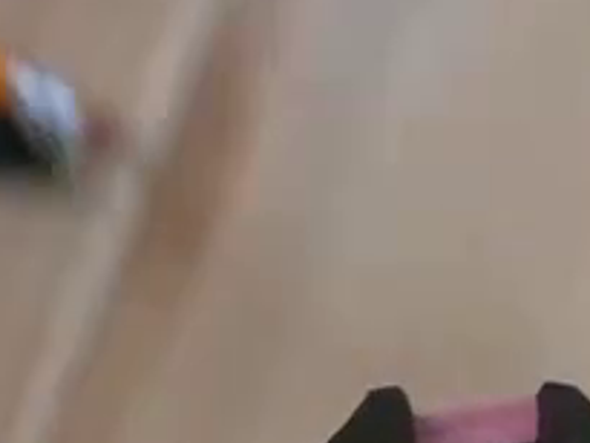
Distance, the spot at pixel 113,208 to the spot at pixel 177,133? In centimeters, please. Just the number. 1.9
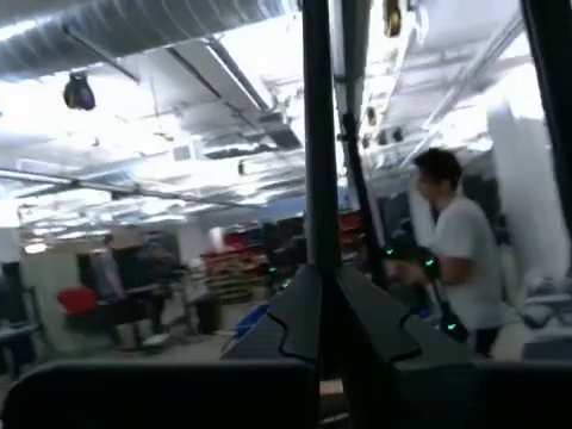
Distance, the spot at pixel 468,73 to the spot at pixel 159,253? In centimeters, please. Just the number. 470.1
